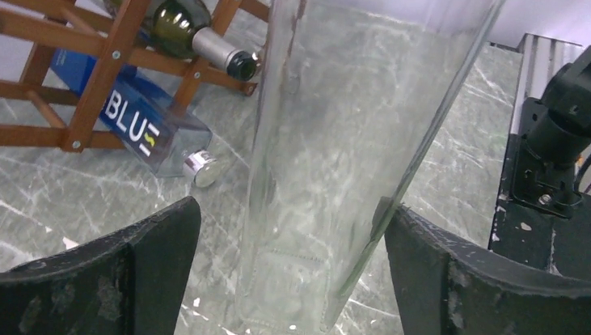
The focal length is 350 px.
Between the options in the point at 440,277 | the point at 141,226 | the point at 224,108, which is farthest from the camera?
the point at 224,108

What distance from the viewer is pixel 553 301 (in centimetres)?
4.9

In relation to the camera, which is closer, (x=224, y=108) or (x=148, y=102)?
(x=148, y=102)

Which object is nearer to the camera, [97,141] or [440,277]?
[440,277]

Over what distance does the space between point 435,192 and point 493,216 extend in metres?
0.070

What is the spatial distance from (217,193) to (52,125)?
19.1 cm

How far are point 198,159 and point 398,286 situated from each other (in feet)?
0.884

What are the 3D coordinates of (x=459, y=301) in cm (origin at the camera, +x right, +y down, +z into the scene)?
(3.8, 3.1, 7.8)

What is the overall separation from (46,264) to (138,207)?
14.25 inches

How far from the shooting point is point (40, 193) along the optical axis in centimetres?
43.2

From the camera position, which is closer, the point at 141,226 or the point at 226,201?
the point at 141,226

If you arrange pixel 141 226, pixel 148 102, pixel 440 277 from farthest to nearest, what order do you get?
1. pixel 148 102
2. pixel 141 226
3. pixel 440 277

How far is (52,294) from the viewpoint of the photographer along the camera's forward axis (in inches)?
2.54

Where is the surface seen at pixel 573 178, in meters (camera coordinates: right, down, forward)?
(0.343, 0.013, 0.416)

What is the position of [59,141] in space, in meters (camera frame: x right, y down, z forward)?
(-0.244, -0.027, 0.364)

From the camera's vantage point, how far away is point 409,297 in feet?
0.376

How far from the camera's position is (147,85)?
0.407 metres

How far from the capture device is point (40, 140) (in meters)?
0.351

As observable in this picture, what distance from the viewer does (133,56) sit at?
0.367m

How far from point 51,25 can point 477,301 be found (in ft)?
1.208

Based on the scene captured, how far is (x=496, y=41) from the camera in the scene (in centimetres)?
65.0

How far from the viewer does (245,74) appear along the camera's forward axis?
35.1 cm

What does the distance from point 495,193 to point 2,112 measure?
0.692m
